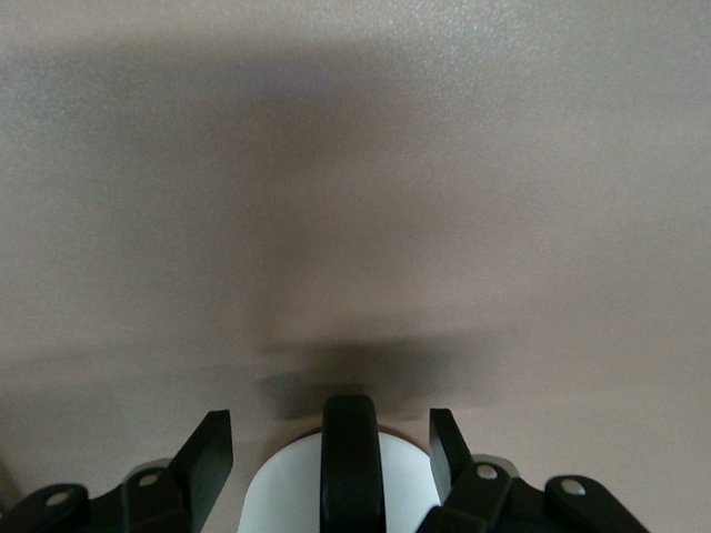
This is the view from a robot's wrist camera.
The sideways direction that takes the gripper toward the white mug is left.
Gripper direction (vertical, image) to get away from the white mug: up.
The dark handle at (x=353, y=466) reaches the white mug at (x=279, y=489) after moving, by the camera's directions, 2.7 cm to the left, 2.4 cm down and 3.5 cm forward.
